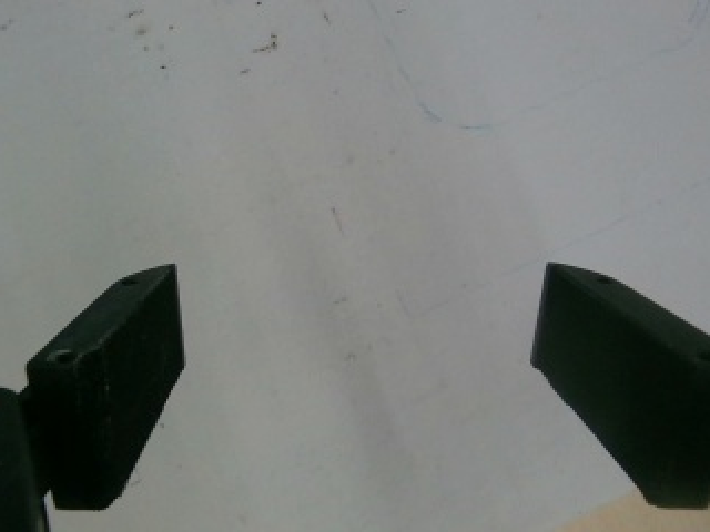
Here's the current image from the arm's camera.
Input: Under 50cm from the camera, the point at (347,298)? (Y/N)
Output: Y
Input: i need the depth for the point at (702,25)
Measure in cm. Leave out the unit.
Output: 27.2
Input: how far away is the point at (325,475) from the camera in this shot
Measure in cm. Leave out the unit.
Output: 23.0
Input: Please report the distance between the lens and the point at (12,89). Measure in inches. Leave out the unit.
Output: 8.8
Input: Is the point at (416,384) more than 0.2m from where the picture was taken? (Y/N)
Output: Y
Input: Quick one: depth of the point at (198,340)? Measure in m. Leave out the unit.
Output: 0.226
